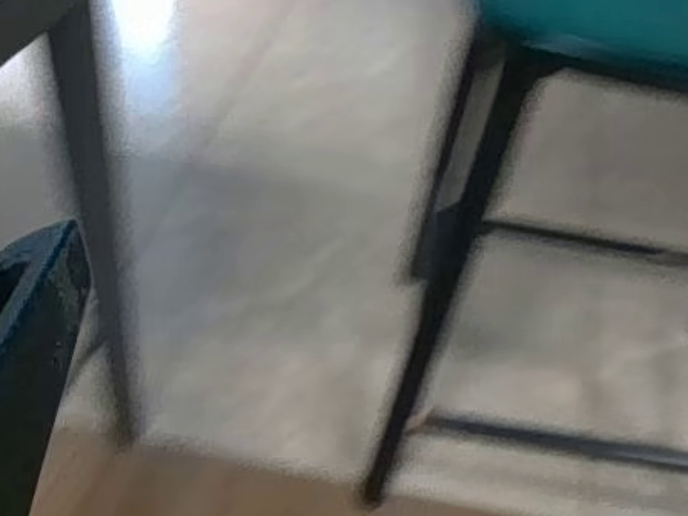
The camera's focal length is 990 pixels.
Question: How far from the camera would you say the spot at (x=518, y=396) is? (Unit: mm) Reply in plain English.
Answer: The spot at (x=518, y=396) appears at a camera distance of 1139 millimeters.

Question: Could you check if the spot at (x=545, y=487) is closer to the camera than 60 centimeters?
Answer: Nope.

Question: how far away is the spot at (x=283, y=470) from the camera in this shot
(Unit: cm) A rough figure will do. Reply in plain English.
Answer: Relative to the camera, the spot at (x=283, y=470) sits at a depth of 103 centimeters.

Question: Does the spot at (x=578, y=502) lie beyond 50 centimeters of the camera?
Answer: Yep.

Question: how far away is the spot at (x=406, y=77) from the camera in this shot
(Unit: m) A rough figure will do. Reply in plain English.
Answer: The camera sees the spot at (x=406, y=77) at a depth of 1.67 meters.

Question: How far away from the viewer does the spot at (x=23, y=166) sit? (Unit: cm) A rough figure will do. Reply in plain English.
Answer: The camera is separated from the spot at (x=23, y=166) by 140 centimeters.

